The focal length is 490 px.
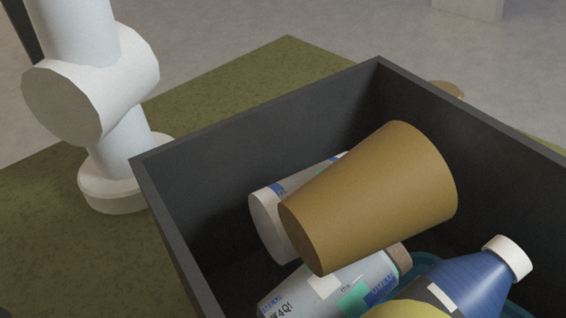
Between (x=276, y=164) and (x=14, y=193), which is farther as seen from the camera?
(x=14, y=193)

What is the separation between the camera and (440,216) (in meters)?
0.349

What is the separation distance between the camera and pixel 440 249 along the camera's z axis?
0.499m

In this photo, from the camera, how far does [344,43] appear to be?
259.7 cm

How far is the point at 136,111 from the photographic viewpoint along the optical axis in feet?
1.929

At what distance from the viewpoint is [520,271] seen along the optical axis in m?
0.313

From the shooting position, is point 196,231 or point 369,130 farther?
point 369,130

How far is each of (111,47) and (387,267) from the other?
36.3cm

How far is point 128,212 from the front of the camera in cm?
60.9

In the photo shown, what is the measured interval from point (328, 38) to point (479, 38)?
765 mm

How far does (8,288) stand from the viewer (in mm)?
546

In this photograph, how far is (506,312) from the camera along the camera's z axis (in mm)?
400

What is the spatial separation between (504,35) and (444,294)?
2.446m

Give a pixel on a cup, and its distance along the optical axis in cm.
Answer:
(369, 199), 32.9 cm

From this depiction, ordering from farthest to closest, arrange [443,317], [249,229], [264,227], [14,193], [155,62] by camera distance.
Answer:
[14,193] > [155,62] > [249,229] > [264,227] > [443,317]

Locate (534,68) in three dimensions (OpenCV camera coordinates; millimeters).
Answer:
(1102, -397, 2153)

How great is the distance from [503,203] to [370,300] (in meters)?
0.134

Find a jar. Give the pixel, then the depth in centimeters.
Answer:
(338,288), 37.8 centimeters

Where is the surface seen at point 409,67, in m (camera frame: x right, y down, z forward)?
(0.592, -0.429, 2.310)
